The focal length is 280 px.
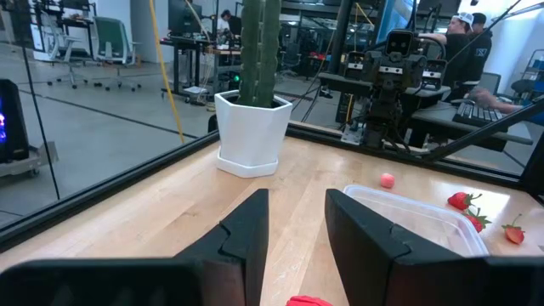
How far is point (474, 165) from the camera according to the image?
0.713 meters

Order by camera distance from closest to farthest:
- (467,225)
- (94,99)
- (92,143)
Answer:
(467,225)
(92,143)
(94,99)

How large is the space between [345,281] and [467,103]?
1461 mm

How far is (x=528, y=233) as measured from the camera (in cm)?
45.7

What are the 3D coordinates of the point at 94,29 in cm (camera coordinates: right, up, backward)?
(-226.3, 159.6, -343.1)

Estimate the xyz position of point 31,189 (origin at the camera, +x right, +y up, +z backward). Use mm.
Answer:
(-1418, -200, -1591)

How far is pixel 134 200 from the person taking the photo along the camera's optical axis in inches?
15.77

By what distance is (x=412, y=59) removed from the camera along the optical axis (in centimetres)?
51.3

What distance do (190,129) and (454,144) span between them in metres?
2.454

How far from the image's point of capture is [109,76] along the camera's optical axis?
4261mm

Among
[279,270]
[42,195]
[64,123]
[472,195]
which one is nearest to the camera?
[279,270]

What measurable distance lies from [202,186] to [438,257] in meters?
0.435

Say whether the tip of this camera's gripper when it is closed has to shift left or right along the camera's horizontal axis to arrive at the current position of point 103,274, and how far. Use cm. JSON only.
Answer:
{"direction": "left", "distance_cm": 3.2}

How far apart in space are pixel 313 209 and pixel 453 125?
2.390 ft

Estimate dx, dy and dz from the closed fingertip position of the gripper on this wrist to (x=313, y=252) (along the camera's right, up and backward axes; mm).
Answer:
(40, -104, -241)

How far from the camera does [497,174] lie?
678 mm

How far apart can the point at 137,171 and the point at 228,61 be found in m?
3.433

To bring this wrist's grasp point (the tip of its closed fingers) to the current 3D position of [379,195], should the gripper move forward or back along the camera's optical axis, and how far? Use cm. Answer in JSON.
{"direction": "forward", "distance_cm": 30.7}

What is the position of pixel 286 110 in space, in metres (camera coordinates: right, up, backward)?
(0.023, 0.083, -0.509)

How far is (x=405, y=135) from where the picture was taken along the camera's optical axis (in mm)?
1017

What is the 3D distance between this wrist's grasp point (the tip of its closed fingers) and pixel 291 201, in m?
0.350

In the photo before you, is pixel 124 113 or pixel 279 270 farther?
pixel 124 113

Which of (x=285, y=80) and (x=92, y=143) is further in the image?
(x=285, y=80)

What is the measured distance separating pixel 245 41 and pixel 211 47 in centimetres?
333.9

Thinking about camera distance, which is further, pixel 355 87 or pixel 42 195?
pixel 42 195

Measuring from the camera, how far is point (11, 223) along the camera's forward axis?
0.301 m

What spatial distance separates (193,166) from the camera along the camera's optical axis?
52.7 cm
